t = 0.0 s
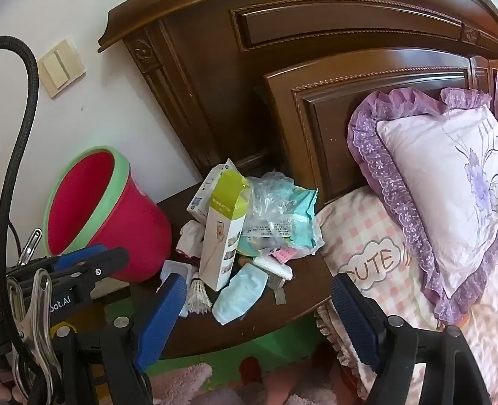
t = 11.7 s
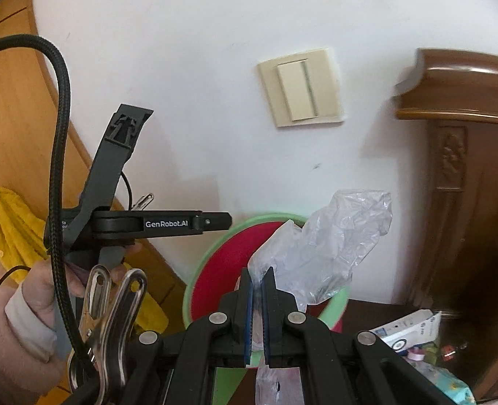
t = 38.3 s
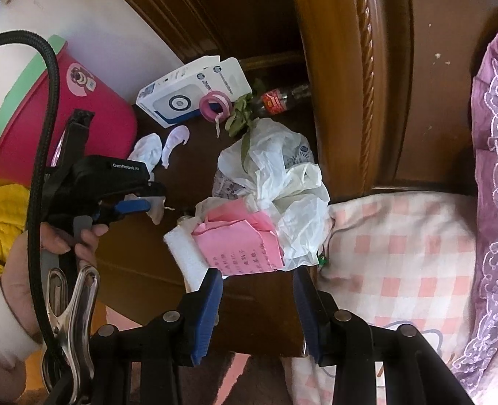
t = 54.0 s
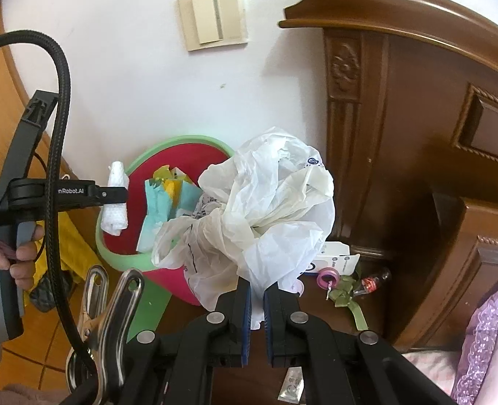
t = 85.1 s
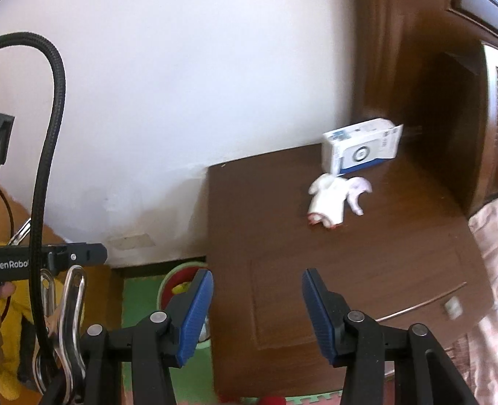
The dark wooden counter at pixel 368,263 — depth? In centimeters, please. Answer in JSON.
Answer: {"result_cm": 26.6}
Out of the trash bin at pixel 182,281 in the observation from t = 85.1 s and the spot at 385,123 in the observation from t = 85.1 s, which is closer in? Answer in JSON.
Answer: {"result": "spot at 385,123 in the observation from t = 85.1 s"}
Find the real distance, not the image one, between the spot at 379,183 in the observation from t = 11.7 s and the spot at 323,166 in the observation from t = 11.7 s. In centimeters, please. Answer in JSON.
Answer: {"result_cm": 8.2}
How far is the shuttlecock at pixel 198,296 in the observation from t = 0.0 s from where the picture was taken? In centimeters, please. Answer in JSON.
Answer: {"result_cm": 39.9}
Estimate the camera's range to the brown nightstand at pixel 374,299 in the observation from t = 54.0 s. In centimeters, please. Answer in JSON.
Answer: {"result_cm": 35.8}
